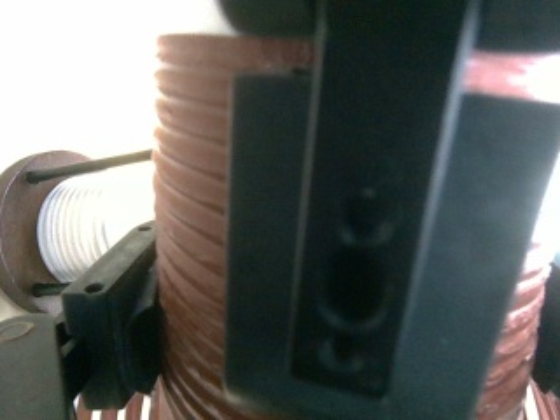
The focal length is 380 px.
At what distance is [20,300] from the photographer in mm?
221

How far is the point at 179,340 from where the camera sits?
6.7 centimetres

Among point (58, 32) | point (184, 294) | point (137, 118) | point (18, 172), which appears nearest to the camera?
point (184, 294)

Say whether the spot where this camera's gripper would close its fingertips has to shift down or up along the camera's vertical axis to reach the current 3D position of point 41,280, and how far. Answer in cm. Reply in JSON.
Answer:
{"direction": "down", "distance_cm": 3.5}

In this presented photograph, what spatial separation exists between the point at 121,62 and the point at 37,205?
0.527 ft

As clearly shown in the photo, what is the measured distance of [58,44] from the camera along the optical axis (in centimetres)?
26.4

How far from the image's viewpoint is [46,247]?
0.222 m

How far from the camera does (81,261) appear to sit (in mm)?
220

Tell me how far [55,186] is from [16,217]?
0.091 ft

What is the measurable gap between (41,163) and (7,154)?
0.060 ft

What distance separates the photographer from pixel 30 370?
0.054m

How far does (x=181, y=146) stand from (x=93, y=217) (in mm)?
177

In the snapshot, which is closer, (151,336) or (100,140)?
(151,336)

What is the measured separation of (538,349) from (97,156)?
301 millimetres

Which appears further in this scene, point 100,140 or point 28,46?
point 100,140

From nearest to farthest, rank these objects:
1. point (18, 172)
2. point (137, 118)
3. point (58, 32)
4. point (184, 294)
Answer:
1. point (184, 294)
2. point (18, 172)
3. point (58, 32)
4. point (137, 118)

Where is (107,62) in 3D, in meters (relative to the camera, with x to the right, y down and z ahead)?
(-0.139, -0.120, 0.312)

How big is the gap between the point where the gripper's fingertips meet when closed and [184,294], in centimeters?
5.6

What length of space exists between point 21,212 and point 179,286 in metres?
0.199

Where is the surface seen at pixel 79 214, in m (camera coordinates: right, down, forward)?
(-0.111, 0.002, 0.214)

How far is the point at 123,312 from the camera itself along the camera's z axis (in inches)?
2.65

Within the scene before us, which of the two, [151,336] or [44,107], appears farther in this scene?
[44,107]

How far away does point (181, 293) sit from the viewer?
0.065 m

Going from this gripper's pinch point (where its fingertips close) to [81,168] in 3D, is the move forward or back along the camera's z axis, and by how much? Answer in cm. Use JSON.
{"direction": "forward", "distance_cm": 10.8}

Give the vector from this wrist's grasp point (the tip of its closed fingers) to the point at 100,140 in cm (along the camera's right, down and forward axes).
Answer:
(-15.2, -6.0, 18.8)

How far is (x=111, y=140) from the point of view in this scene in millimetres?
312

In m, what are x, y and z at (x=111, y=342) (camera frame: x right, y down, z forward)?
(-0.028, 0.022, 0.065)
